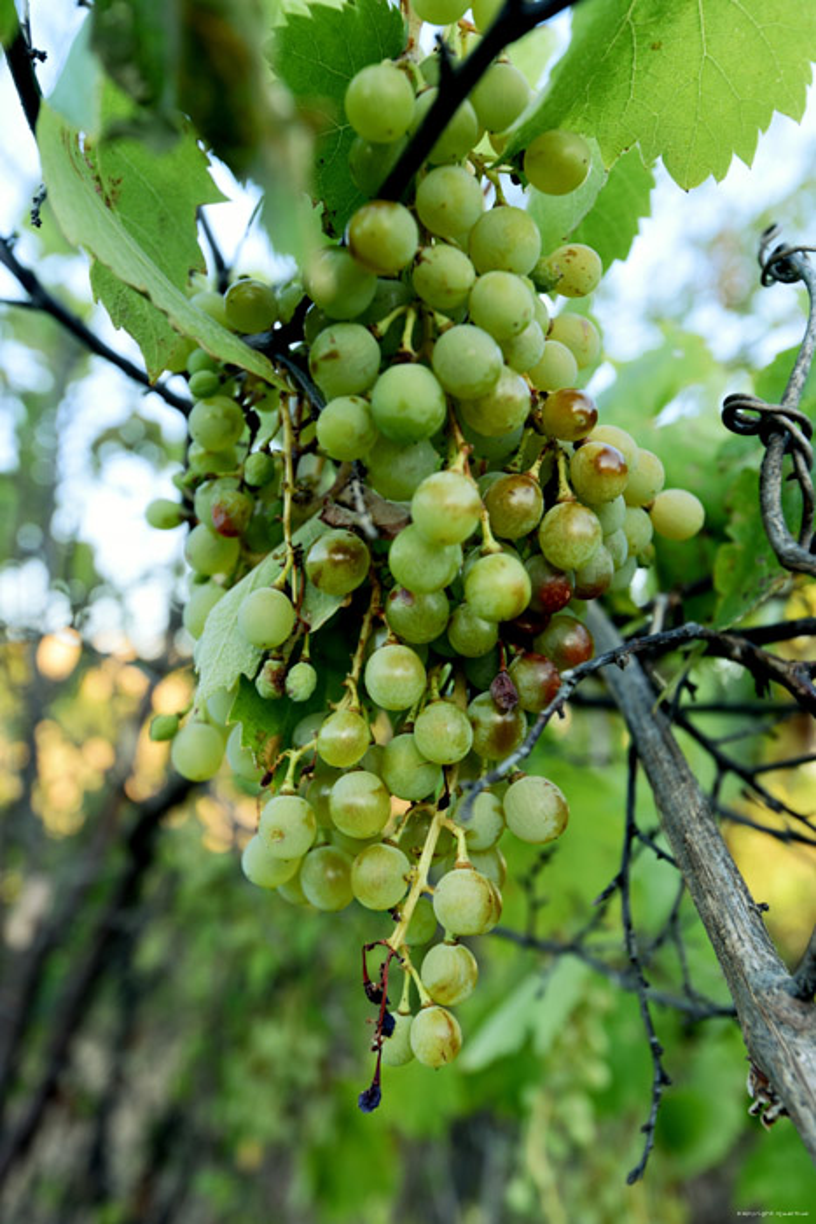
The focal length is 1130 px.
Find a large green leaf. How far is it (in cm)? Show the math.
Location: (124, 247)
Edge pixels: (37, 128), (275, 383)
Size in pixels = sqrt((275 - 37)**2 + (383 - 128)**2) = 349 px
Actual size ~ 7.2 cm
Distance = focal length * actual size / size in pixels = 1130 * 7.2 / 349 = 23.3 cm
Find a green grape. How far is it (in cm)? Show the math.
Location: (380, 102)
Edge pixels: (380, 63), (380, 142)
Size in pixels = 142 - 63 = 79 px
Actual size ~ 1.5 cm
Distance = focal length * actual size / size in pixels = 1130 * 1.5 / 79 = 21.5 cm
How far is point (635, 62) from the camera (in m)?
0.26
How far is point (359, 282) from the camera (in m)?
0.23
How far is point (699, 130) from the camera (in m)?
0.28
